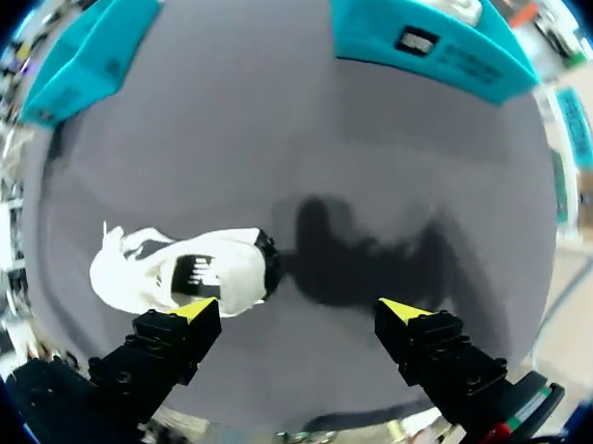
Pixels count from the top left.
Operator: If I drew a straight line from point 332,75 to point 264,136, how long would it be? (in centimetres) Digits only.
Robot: 13.7
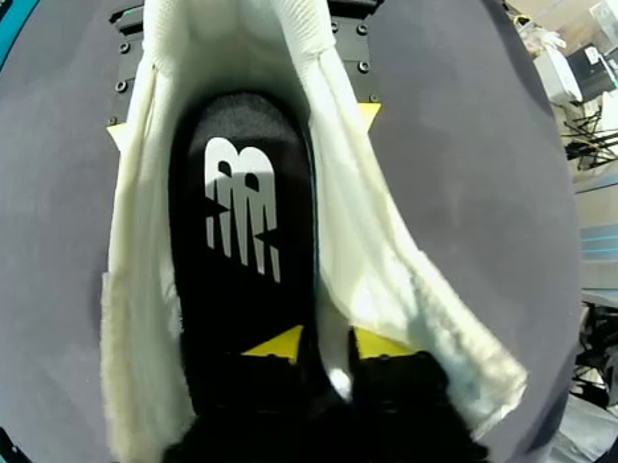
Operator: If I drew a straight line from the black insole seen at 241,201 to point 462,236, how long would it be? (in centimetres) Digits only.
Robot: 14.9
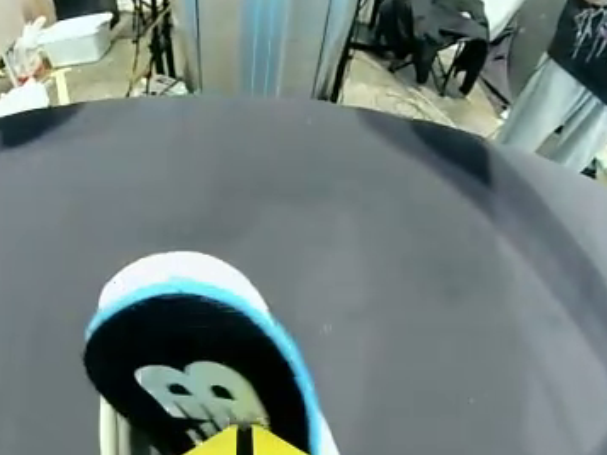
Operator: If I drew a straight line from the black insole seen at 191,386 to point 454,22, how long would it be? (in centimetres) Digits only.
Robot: 224.2
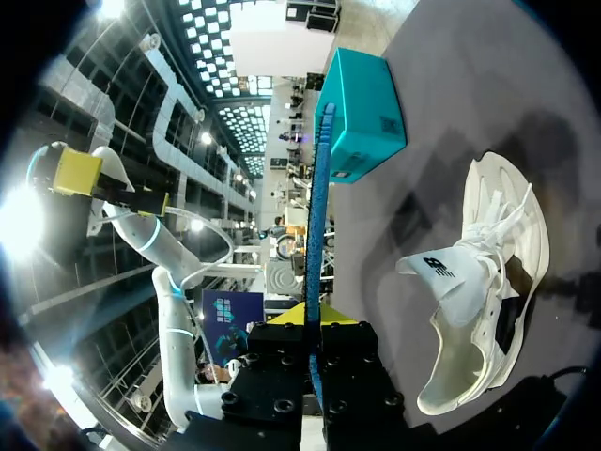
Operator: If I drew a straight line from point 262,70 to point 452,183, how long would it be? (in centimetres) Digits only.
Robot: 610.5
